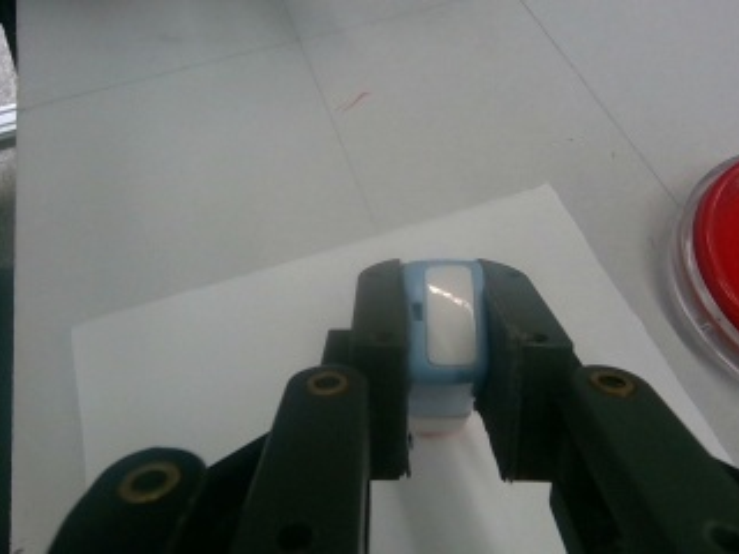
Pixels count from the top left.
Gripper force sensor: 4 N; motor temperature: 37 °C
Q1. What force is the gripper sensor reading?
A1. 4 N

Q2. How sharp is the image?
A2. The image is a little soft and grainy, without much fine detail.

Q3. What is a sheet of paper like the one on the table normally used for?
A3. It is normally used for writing, drawing or printing on.

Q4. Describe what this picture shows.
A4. A dark robot gripper holds a small light blue and white object over a white sheet of paper on a pale tabletop, with part of a round red object in a clear rim at the right edge.

Q5. Give the depth of the spot at x=308, y=128 relative to the camera. [centimeters] Just the number.
A5. 17.6

